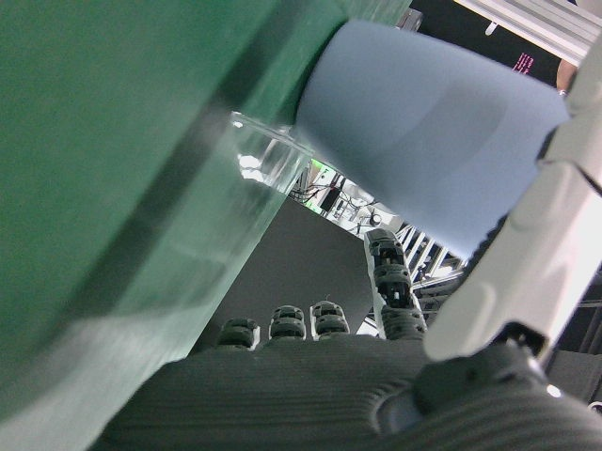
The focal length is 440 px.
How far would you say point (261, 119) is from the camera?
131mm

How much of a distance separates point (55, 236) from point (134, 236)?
26mm

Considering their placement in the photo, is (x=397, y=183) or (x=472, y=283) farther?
(x=397, y=183)

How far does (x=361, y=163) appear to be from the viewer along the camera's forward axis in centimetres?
15.8

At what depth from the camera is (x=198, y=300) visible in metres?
0.200

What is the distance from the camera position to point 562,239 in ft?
0.232

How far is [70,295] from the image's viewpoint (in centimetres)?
7.5

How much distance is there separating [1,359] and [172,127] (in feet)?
0.152

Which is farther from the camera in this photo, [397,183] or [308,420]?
[397,183]

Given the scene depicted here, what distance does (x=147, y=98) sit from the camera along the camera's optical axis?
0.065 m

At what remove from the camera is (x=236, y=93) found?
0.099m

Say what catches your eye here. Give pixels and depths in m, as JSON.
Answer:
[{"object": "cup wall", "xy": [433, 142], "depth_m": 0.138}]

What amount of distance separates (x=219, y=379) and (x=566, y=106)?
3.22 inches

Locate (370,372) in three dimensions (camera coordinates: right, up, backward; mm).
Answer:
(13, -28, -84)

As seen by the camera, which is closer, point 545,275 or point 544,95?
point 545,275

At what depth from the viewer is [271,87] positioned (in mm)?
123

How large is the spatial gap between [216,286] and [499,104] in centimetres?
15.8

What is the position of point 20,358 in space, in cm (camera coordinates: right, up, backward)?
(-4.6, -2.1, -7.1)
